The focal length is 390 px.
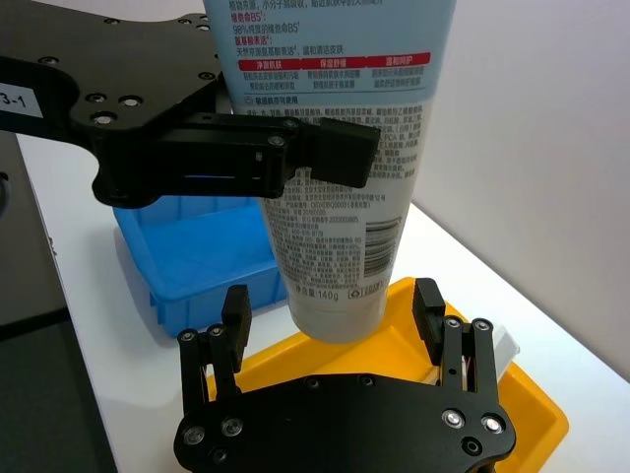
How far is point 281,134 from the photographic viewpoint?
0.345ft

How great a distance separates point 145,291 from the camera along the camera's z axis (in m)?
0.397

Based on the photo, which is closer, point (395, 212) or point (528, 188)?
point (395, 212)

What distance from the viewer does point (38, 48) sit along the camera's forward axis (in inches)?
4.23

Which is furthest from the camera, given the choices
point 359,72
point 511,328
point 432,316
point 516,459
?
point 511,328

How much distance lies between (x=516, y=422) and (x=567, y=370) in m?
0.152

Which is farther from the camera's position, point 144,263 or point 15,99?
point 144,263

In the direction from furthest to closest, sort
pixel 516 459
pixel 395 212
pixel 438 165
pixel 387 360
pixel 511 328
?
pixel 438 165
pixel 511 328
pixel 387 360
pixel 516 459
pixel 395 212

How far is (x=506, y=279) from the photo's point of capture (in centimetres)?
53.8

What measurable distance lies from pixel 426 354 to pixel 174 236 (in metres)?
0.317

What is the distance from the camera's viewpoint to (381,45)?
0.326 feet

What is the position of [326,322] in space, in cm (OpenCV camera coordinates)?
(0.4, 3.8, 17.1)

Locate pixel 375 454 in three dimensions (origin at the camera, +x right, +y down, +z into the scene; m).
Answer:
(0.015, 0.054, 0.095)

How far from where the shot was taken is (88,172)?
514 mm

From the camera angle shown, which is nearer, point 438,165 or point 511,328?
point 511,328

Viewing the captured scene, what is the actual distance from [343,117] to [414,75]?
23 millimetres

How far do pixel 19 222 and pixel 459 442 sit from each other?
1010 millimetres

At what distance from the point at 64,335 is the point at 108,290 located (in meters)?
0.812

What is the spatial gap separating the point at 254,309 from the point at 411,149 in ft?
1.068

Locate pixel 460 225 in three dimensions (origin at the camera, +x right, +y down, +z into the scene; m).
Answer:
(0.214, -0.016, 0.576)

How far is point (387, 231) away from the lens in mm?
140

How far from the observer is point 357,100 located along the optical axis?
0.109 m

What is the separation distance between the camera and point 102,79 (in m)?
0.103
